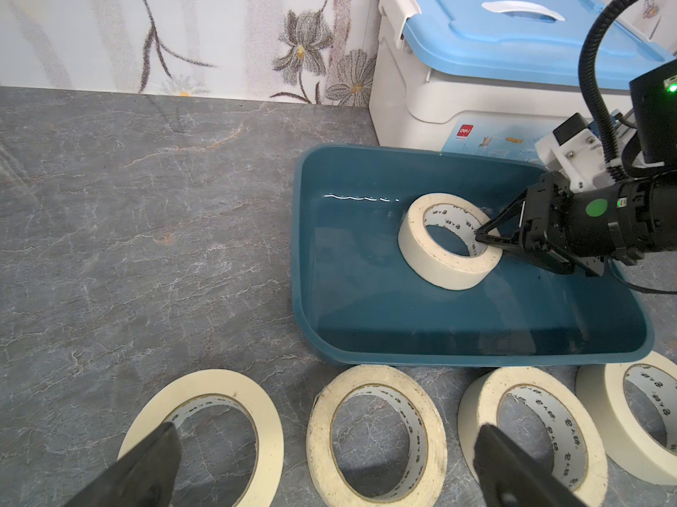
Input: Next target the storage box at (477, 66): what gripper-frame move gets the fingertips there?
Output: Right by 0.148 m, then up by 0.119 m, then forward by 0.280 m
Input: For alignment with the light-blue handled lid at (495, 40), how should the TCP move across and up or down in its own frame?
Output: Right by 0.179 m, then up by 0.144 m
Input: what's the forward distance to the light-blue handled lid at (495, 40) from the fingertips along the gripper's axis
Output: About 0.319 m
